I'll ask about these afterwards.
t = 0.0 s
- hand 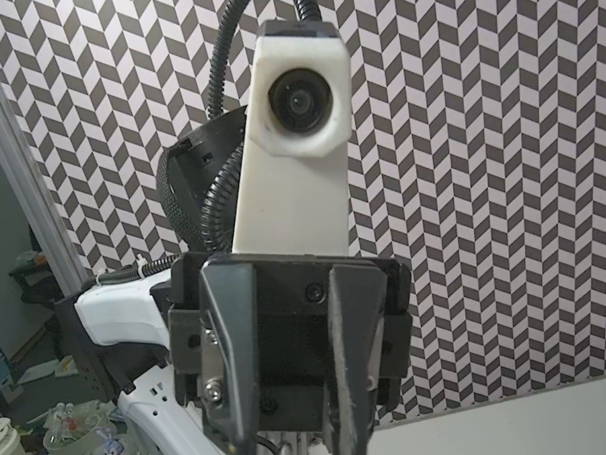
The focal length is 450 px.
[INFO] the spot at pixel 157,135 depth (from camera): 64.0 centimeters
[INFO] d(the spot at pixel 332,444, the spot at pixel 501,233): 63.3 centimeters
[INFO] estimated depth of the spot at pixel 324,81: 16.0 centimeters
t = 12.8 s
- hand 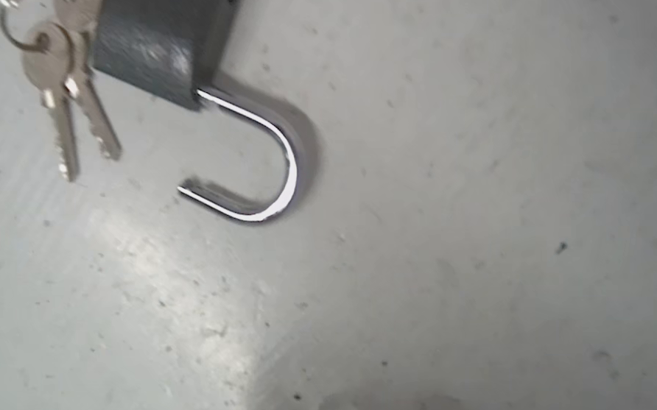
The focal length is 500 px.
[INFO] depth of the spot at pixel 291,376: 11.5 centimeters
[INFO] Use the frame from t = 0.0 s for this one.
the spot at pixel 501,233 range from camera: 69.4 centimeters
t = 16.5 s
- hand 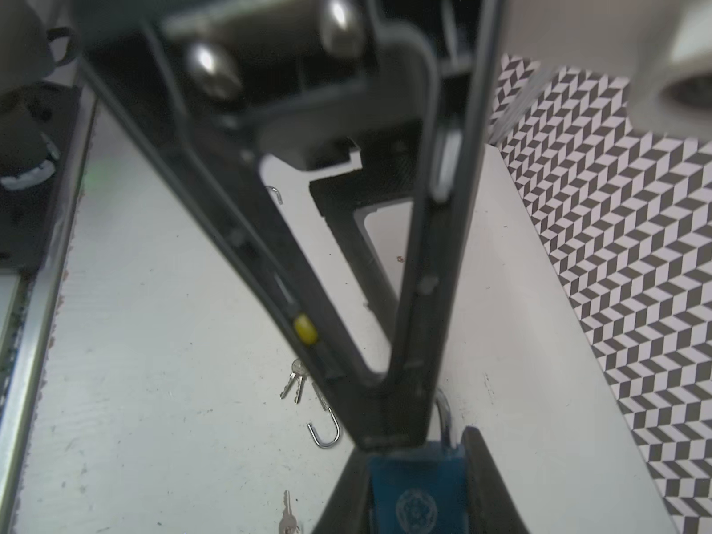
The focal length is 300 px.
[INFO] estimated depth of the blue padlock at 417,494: 6.2 centimeters
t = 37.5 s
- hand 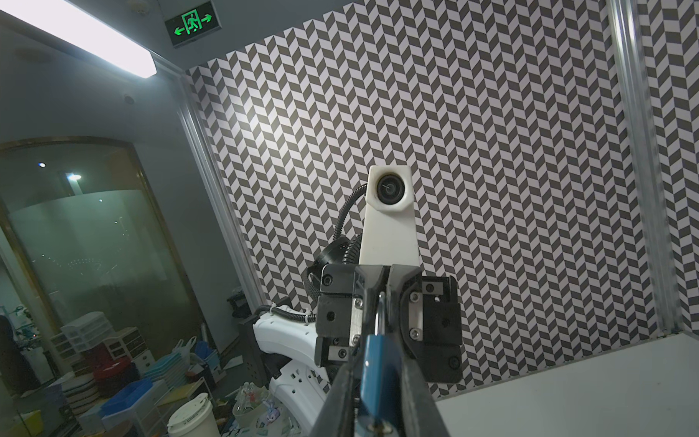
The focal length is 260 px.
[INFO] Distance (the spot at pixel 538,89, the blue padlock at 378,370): 71.6 centimeters
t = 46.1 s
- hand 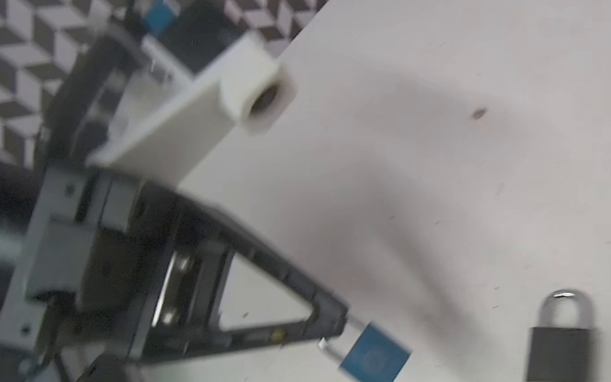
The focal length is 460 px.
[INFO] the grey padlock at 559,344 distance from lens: 19.2 centimeters
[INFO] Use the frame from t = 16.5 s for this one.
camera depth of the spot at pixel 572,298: 54.2 centimeters
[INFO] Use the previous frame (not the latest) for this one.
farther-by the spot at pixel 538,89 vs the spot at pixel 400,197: 36.4 centimeters
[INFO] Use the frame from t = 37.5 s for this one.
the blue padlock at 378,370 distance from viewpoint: 6.9 centimeters
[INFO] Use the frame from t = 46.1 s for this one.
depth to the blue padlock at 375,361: 19.8 centimeters
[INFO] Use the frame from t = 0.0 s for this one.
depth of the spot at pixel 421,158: 66.1 centimeters
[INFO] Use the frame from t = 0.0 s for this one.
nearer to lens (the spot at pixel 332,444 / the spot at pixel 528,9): The spot at pixel 332,444
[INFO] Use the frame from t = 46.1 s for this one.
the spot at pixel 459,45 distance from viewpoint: 39.6 centimeters
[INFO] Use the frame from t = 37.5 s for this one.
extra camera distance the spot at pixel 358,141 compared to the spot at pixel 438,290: 44.7 centimeters
